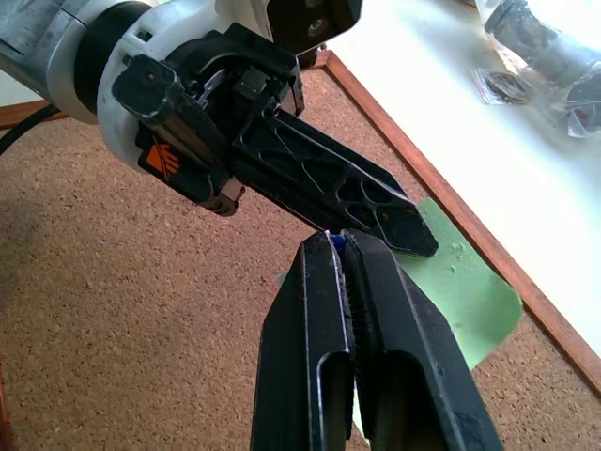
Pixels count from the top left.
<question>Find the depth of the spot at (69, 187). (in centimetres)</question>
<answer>21.4</answer>
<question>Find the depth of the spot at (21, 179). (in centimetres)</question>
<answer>21.1</answer>
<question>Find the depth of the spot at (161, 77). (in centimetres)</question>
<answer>10.5</answer>
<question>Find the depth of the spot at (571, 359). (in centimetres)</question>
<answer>21.3</answer>
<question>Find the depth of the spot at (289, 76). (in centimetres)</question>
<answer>13.2</answer>
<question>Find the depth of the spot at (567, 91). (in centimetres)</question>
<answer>35.4</answer>
